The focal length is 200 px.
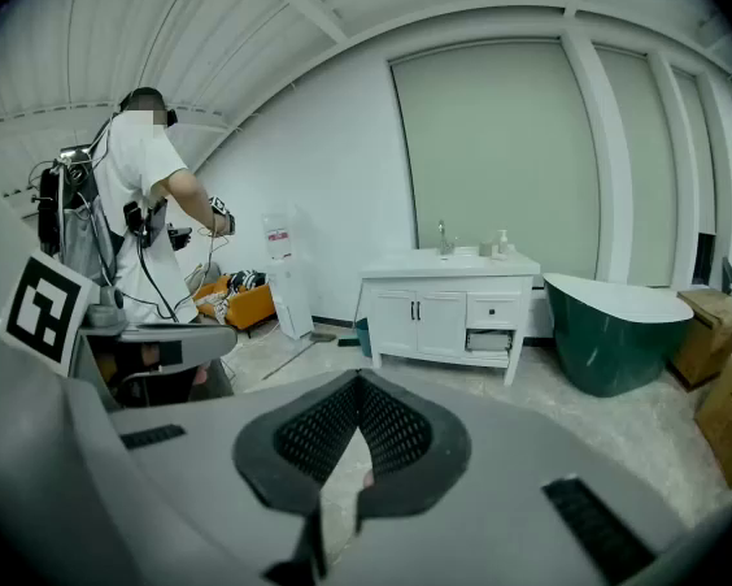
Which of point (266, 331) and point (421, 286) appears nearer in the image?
point (421, 286)

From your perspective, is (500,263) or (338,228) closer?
(500,263)

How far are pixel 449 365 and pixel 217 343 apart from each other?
59.57 inches

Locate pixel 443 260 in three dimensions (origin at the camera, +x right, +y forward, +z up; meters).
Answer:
(0.509, 1.228, 0.209)

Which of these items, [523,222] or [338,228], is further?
[338,228]

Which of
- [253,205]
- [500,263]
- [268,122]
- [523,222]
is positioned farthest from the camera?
[253,205]

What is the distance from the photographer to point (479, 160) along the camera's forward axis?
116.2cm

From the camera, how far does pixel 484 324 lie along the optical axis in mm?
1013

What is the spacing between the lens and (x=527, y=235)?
1.200 m

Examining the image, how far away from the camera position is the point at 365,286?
1.276 metres

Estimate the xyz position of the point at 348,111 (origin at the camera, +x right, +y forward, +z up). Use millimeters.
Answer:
(-145, 1304, 1586)

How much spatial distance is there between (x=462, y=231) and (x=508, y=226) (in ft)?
1.160

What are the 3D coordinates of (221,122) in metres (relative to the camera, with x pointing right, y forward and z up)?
(-1.938, 1.670, 2.237)

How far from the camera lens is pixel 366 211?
5.195ft

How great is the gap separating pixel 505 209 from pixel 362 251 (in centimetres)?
122.1

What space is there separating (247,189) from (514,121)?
9.742ft

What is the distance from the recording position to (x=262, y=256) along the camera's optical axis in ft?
7.913

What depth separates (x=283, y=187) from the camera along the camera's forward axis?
1.878 meters

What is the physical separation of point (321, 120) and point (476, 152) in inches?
56.12

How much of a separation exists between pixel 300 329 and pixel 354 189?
1.516m

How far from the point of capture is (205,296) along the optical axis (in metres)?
2.800

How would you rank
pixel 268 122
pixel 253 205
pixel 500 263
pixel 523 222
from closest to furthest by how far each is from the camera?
pixel 500 263 → pixel 523 222 → pixel 268 122 → pixel 253 205

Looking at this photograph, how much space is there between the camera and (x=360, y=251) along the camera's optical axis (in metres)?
1.747
